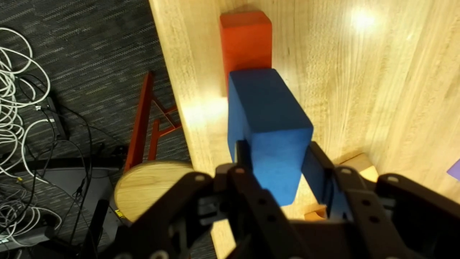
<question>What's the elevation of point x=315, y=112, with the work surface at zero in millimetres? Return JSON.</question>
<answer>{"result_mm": 0}</answer>
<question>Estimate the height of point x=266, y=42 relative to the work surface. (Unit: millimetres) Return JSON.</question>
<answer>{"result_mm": 39}</answer>
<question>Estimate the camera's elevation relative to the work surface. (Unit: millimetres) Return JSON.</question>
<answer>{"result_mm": 233}</answer>
